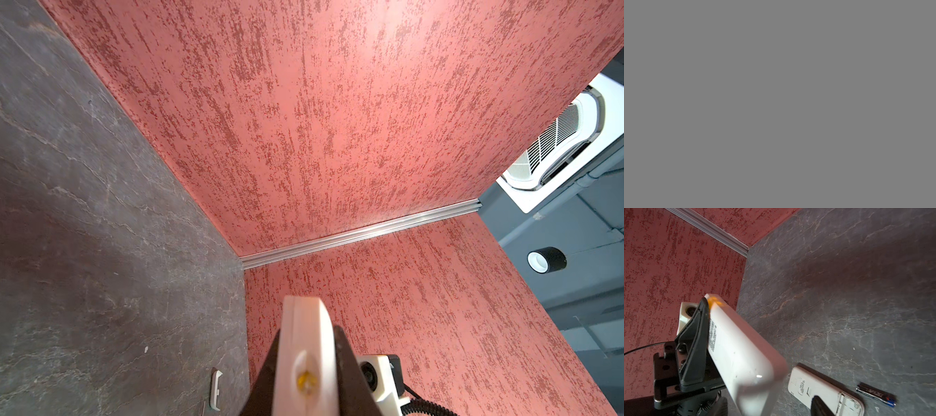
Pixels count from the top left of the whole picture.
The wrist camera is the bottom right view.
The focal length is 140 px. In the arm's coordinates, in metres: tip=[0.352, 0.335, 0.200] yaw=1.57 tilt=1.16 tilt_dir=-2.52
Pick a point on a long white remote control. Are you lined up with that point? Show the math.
Long white remote control: pixel (817, 389)
Spot straight below the gripper: (765, 404)
Offset right in the picture ≈ -0.069 m (as if seen from straight overhead; perspective puts the point's pixel right of the landing spot)
Offset up in the picture ≈ 0.002 m
Picture right, in the arm's axes = (cos(yaw), sin(yaw)) = (cos(1.57), sin(1.57)) = (0.001, 1.000)
Picture up, in the arm's axes = (-sin(yaw), cos(yaw)) = (-1.000, 0.001)
Move = offset right × picture right + offset up × picture up = -0.069 × (0.001, 1.000) + 0.002 × (-1.000, 0.001) = (-0.002, -0.069) m
Target = tip + move = (0.352, 0.335) + (-0.002, -0.069) = (0.350, 0.266) m
Distance to move = √((-0.002)² + (-0.069)²) = 0.069 m
Lined up (within 0.02 m)? 0.069 ≥ 0.02, so no
